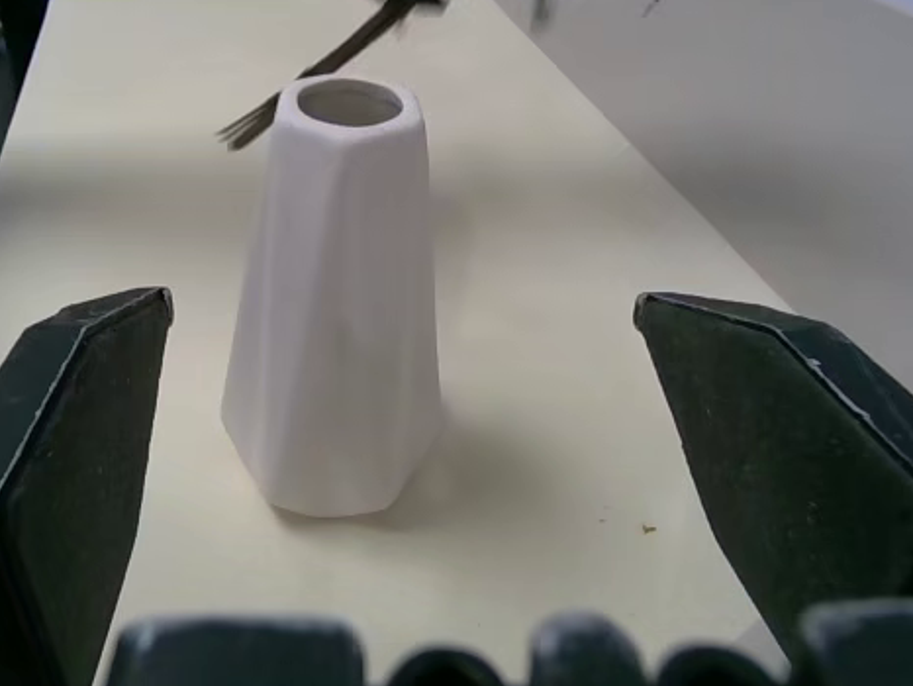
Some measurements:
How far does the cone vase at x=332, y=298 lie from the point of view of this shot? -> In this image, the depth of the cone vase at x=332, y=298 is roughly 21.9 centimetres.
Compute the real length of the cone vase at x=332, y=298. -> The true length of the cone vase at x=332, y=298, not its pixel size, is 14.5 centimetres.
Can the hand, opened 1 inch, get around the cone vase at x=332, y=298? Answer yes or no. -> no
